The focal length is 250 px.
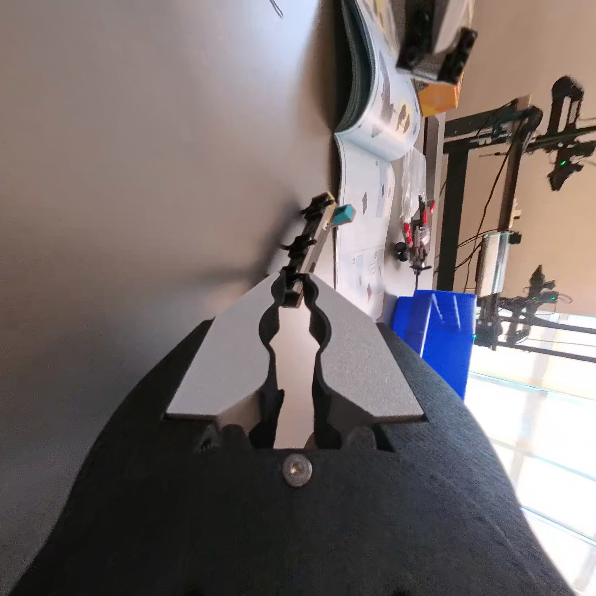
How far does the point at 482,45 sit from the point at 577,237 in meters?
1.577

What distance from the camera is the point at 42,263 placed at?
0.081 meters

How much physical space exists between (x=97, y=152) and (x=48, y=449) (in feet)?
0.345

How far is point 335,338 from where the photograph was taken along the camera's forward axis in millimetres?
89

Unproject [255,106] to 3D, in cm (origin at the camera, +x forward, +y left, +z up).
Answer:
(14.0, 2.4, 10.7)

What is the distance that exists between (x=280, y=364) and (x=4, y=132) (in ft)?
0.541

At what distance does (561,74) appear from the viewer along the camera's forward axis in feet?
5.480

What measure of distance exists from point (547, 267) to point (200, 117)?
278.3cm

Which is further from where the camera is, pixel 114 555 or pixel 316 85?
pixel 316 85

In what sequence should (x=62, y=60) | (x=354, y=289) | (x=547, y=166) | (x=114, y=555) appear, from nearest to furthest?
(x=114, y=555) → (x=62, y=60) → (x=354, y=289) → (x=547, y=166)

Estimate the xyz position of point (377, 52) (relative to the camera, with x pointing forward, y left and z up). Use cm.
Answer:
(17.9, -5.7, 17.5)

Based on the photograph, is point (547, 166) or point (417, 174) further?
point (547, 166)

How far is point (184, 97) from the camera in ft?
0.360

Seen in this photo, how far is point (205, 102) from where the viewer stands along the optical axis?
117 millimetres

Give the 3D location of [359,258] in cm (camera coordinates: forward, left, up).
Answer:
(27.1, -6.7, 4.3)

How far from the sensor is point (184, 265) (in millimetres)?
118

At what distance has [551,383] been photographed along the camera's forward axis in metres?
2.293

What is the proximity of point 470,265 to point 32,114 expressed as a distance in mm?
2633

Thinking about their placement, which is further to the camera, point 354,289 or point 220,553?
point 354,289

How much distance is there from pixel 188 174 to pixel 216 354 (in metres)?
0.086

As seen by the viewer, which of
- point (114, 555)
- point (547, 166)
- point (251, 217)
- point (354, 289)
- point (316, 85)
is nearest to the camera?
point (114, 555)

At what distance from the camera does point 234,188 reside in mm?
136

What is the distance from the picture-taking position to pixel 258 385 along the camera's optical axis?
71mm
